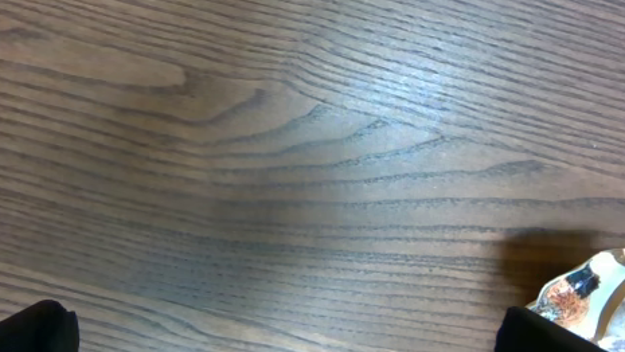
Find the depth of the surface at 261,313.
23.5 centimetres

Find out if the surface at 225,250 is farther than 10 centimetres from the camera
Yes

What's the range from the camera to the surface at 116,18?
20.5 centimetres

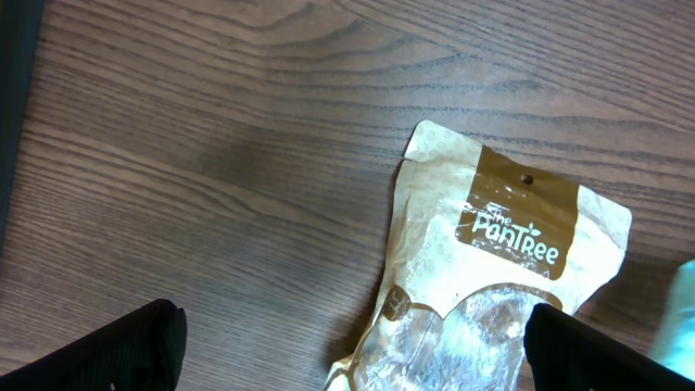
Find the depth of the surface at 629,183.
22.9 centimetres

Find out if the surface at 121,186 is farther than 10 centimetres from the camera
Yes

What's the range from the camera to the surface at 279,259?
24.2 centimetres

